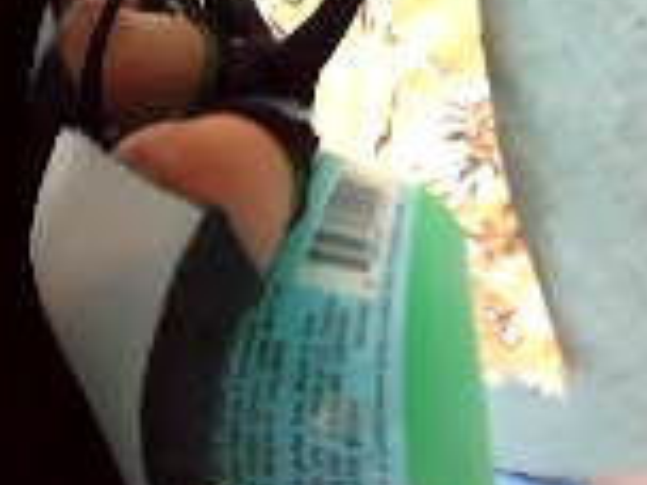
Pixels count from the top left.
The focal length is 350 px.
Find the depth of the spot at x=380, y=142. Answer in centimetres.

16.1cm

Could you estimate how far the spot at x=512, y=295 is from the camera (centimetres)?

14.5cm

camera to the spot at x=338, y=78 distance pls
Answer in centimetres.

17.1cm

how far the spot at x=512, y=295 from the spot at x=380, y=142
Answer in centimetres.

9.3cm

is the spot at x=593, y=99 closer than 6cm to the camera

no

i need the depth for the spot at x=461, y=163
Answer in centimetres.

13.0cm

